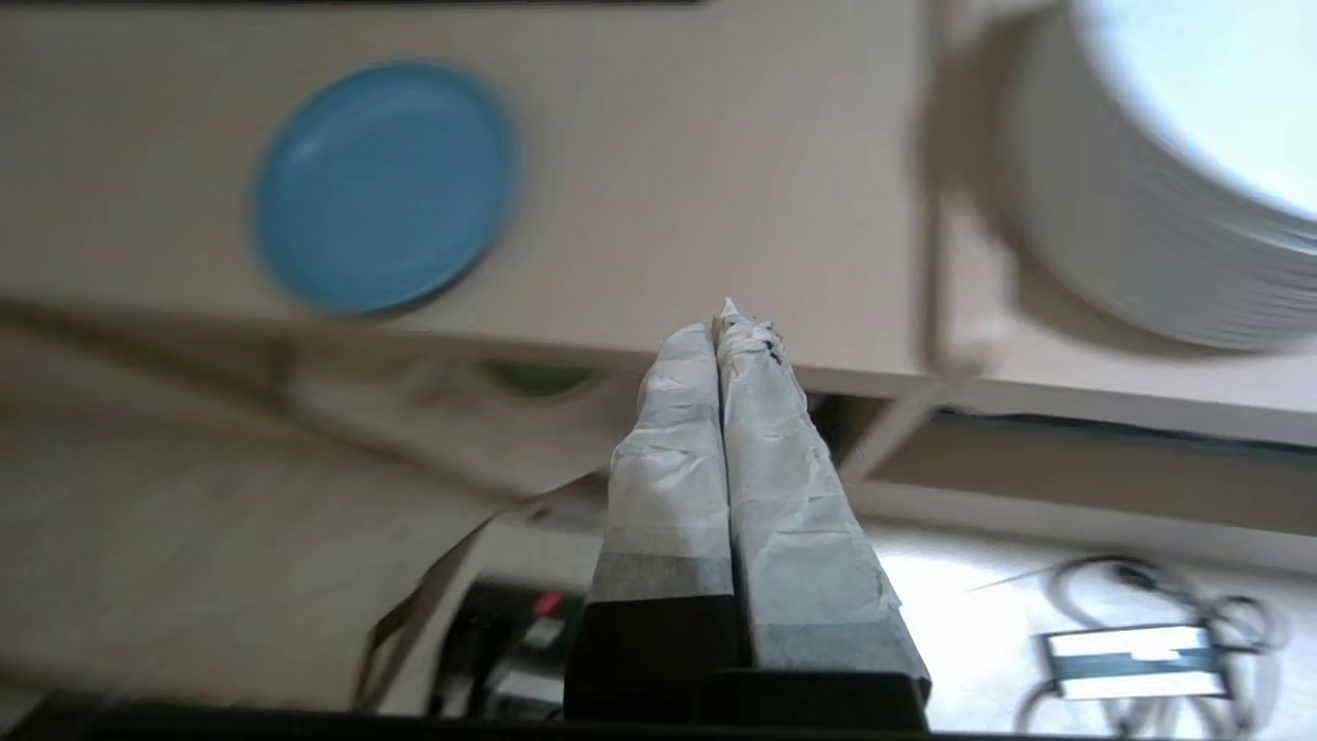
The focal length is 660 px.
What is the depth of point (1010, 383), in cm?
36.7
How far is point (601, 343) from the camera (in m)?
0.410
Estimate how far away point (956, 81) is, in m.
0.400
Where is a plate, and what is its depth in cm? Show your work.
Location: (382, 182)
Edges: (259, 256), (509, 119)
Apparent size = √((509 - 259)² + (256 - 119)²) = 285 px
Physical size ≈ 19.7 cm
Distance from the camera = focal length × physical size / apparent size = 660 × 19.7 / 285 = 45.6 cm
